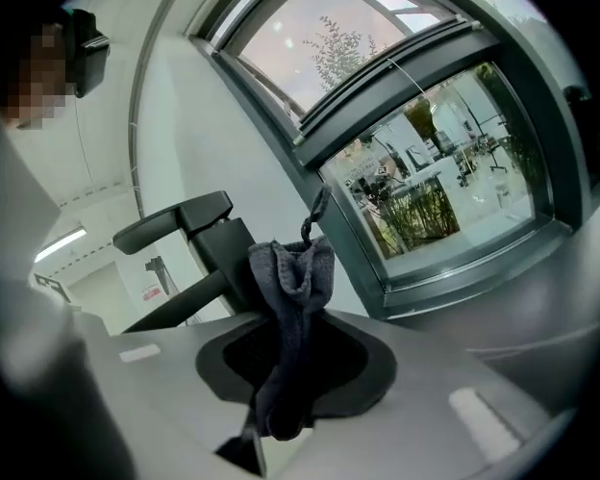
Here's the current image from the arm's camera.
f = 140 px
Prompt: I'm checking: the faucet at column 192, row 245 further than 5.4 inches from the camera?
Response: Nope

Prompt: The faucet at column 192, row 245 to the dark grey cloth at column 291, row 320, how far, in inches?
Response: The distance is about 3.5 inches.

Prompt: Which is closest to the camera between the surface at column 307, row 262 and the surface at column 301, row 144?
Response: The surface at column 307, row 262 sits closer.

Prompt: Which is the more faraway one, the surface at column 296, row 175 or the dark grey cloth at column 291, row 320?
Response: The surface at column 296, row 175, I'd say.

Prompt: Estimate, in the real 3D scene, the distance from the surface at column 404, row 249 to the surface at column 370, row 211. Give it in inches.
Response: Straight line: 7.9 inches.

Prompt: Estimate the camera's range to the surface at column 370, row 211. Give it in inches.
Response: It's 19.1 inches away.

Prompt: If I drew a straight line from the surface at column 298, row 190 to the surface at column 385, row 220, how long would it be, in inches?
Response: Estimated: 12.9 inches.

